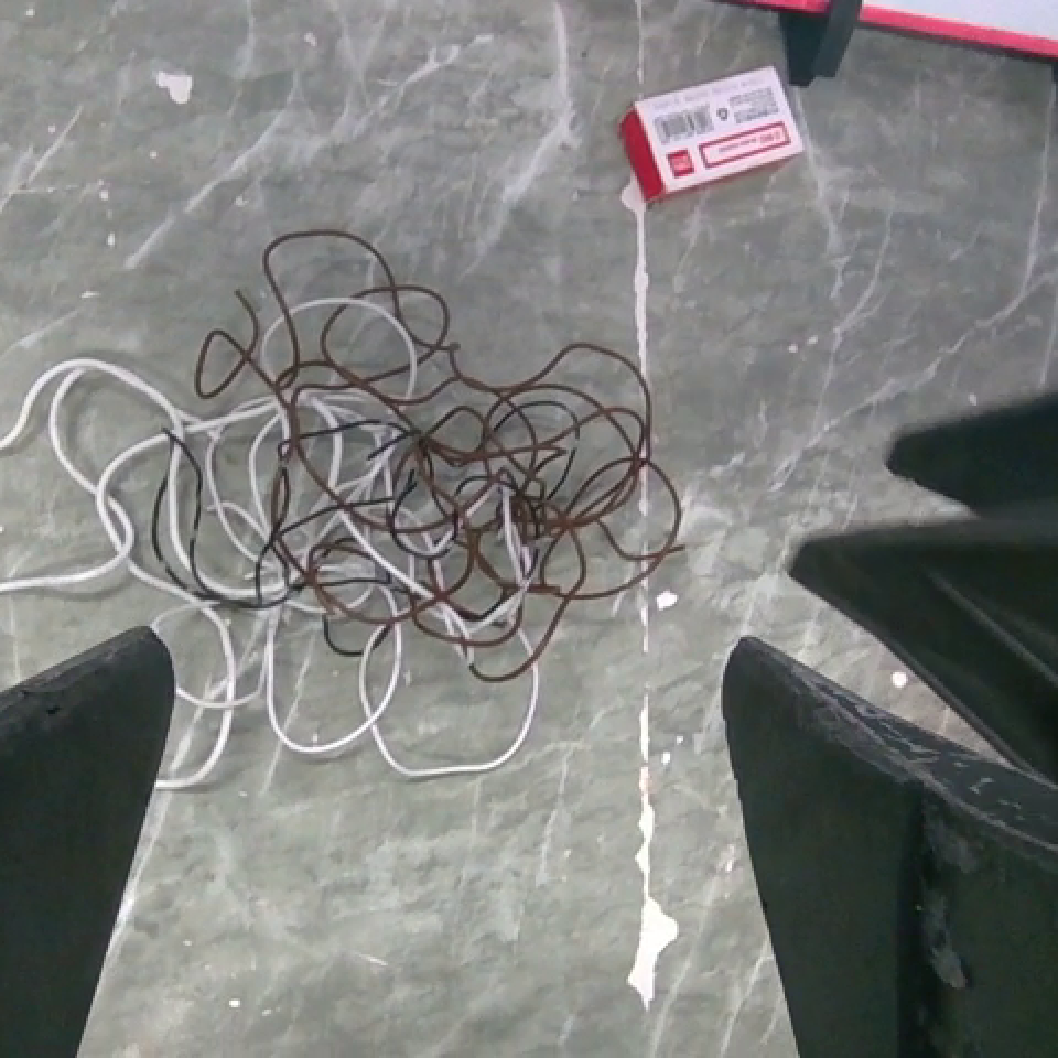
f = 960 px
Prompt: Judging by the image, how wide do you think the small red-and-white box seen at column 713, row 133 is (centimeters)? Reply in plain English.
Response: To grasp the small red-and-white box seen at column 713, row 133, the gripper must open about 3.8 centimeters.

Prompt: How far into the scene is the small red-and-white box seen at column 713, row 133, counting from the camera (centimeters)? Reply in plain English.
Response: The depth at the small red-and-white box seen at column 713, row 133 is 37.7 centimeters.

